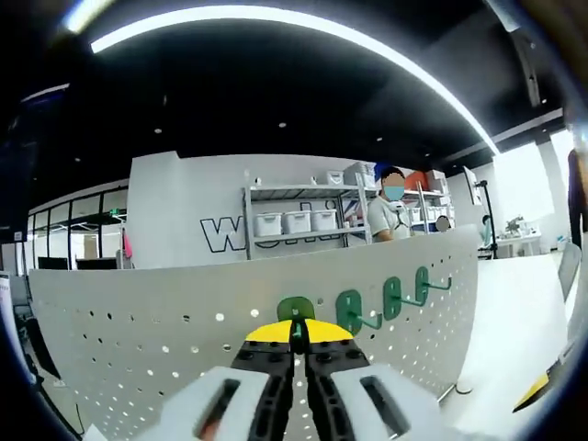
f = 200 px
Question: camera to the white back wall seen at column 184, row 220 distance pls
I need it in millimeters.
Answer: ~2348 mm

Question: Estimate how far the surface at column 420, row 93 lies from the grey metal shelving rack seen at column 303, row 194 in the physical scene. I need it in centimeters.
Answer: ~223.0 cm

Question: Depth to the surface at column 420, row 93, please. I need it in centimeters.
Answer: ~166.8 cm

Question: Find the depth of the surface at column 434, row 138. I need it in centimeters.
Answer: ~260.6 cm

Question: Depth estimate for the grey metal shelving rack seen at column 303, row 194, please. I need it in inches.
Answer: ~105.3 in

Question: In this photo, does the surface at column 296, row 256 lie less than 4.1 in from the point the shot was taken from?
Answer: no

